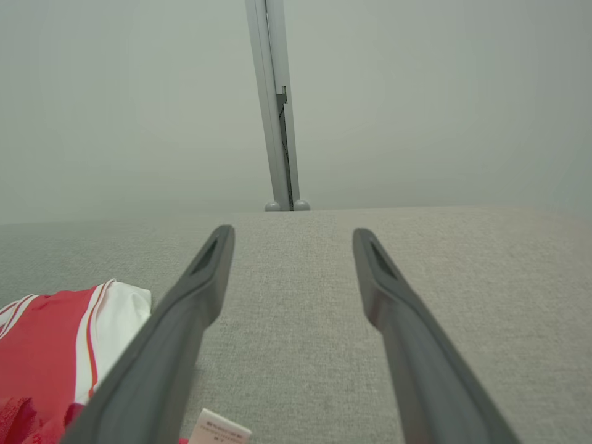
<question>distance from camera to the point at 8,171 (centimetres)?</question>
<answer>Around 77.5 centimetres</answer>
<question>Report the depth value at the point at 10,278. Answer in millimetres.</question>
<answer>Around 332 millimetres</answer>
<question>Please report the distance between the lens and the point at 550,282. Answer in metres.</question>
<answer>Around 0.255 metres</answer>
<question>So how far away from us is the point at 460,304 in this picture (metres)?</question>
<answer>Around 0.242 metres</answer>
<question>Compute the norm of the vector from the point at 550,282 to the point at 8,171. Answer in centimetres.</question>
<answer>Around 113.3 centimetres</answer>
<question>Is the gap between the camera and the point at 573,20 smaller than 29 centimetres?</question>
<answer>No</answer>
